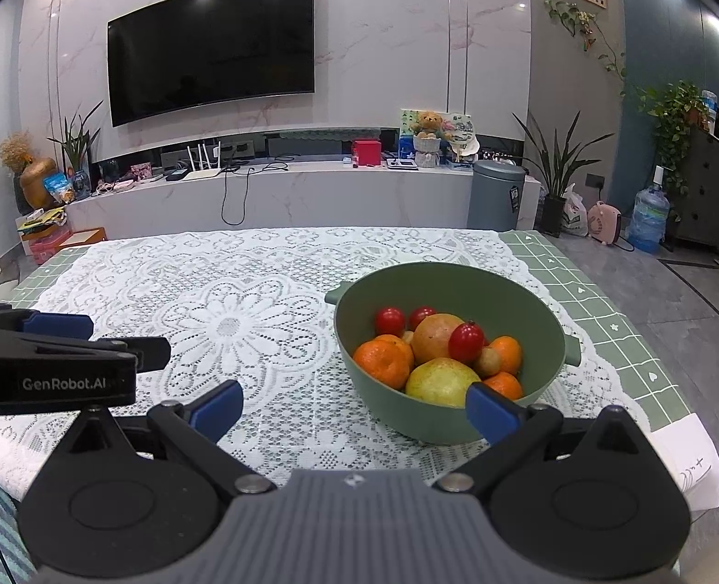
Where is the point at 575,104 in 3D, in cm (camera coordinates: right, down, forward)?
(131.0, -114.7, 157.0)

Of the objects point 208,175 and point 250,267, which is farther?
point 208,175

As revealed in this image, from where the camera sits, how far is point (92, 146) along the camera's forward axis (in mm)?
1577

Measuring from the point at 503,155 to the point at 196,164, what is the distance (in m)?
1.703

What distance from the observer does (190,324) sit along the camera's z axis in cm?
39.2

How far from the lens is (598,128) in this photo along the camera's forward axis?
1.628 meters

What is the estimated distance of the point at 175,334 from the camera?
374 mm

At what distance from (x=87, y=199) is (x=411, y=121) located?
1.945m

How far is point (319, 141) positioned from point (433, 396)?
1.802m

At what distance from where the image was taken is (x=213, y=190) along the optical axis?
62.05 inches

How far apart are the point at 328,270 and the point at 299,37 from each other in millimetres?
1490

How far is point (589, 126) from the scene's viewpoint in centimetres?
162.8

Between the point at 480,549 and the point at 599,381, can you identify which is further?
the point at 599,381

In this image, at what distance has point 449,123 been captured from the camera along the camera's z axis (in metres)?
1.646

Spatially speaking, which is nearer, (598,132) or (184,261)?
(184,261)

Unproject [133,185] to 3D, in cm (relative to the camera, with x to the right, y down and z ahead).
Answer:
(-130.3, -62.9, 162.9)

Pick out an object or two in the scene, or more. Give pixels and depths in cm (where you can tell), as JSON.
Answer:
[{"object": "cherry tomato", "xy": [466, 341], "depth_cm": 26.5}, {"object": "large reddish-yellow fruit", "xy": [432, 337], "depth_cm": 29.7}, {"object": "lace tablecloth", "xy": [231, 323]}, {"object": "green bowl", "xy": [536, 323], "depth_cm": 29.6}, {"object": "yellow pear", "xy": [441, 381], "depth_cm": 24.1}]

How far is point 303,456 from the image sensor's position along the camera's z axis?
251 mm
